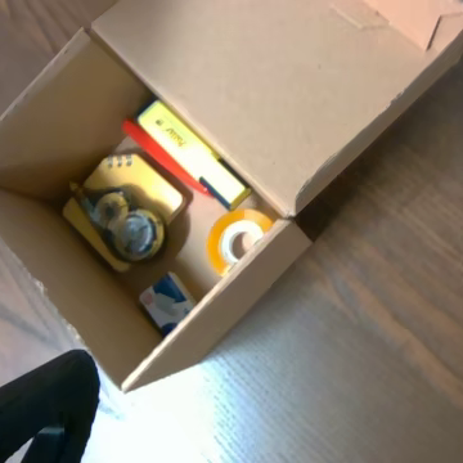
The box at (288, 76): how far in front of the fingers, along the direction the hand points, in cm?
Approximately 18.8 centimeters.
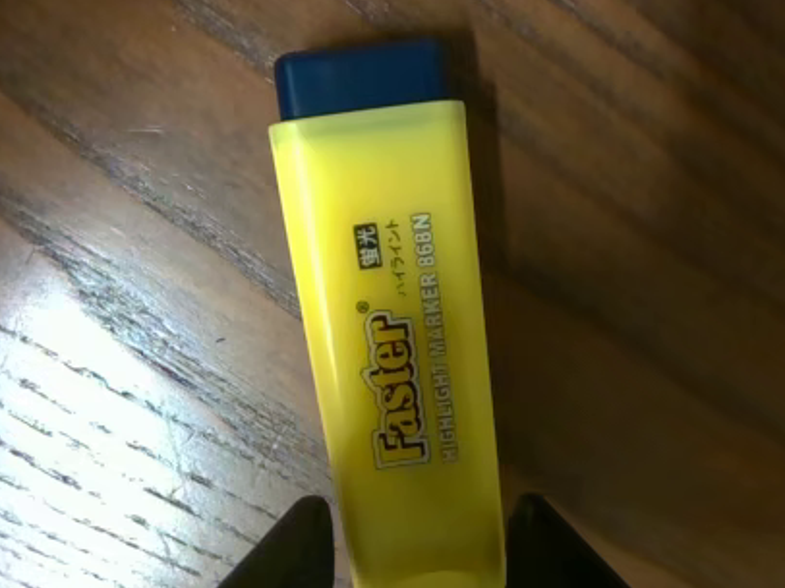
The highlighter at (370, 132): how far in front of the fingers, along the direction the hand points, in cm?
Approximately 0.6 centimeters.
